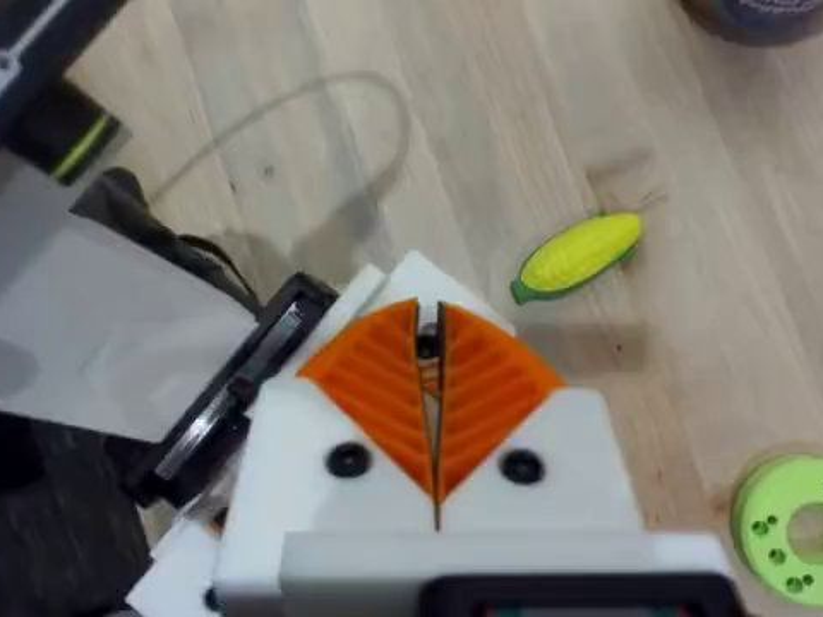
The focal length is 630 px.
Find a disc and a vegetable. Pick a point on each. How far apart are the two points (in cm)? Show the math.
Disc: at (811, 513), depth ~ 39.8 cm
Vegetable: at (576, 257), depth ~ 38.6 cm
Difference across the image ~ 22.2 cm
Depth difference = 39.8 - 38.6 = 1.2 cm
Total distance = sqrt(difference across the image**2 + depth difference**2) = sqrt(22.2**2 + 1.2**2) = 22.2 cm
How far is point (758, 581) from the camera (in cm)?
39.9
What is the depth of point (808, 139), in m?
0.414
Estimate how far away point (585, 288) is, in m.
0.415
